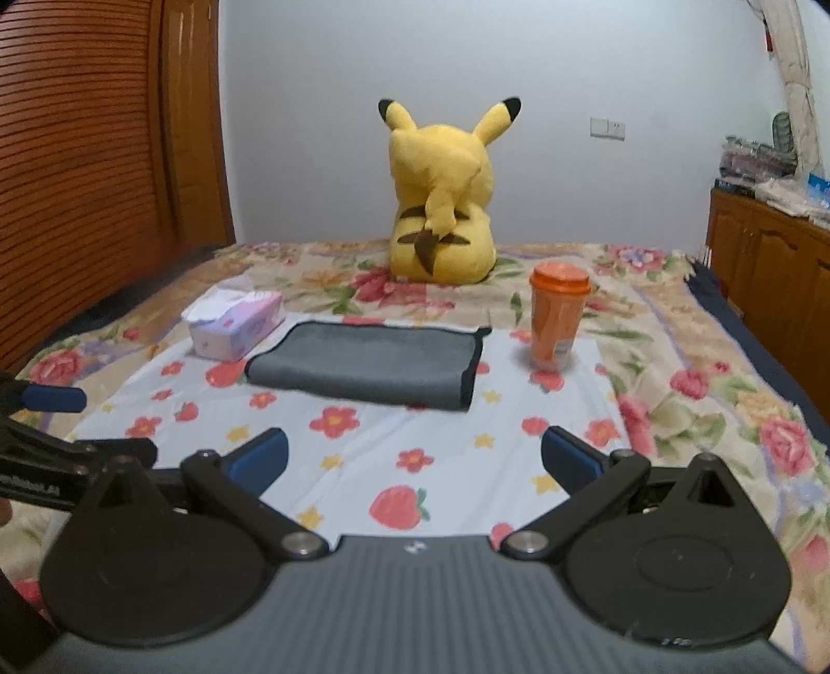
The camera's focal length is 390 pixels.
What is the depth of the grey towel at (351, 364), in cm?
52.7
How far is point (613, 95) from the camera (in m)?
1.329
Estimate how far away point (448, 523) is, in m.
0.303
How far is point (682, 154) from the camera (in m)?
1.361
